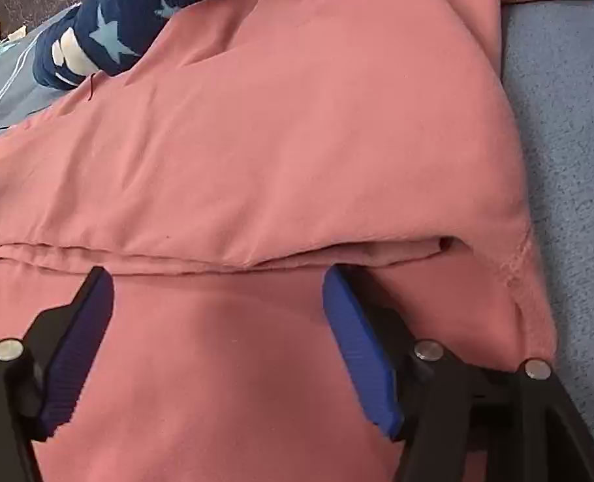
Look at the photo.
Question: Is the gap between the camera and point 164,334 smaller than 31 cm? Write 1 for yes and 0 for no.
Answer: 1

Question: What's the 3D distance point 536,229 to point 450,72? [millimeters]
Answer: Approximately 65 mm.

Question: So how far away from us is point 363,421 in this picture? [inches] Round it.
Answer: 4 in.

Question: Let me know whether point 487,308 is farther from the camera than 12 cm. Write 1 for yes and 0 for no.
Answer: 0

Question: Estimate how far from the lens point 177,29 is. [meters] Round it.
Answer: Maybe 0.23 m.

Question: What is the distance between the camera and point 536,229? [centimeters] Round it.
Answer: Approximately 10 cm.

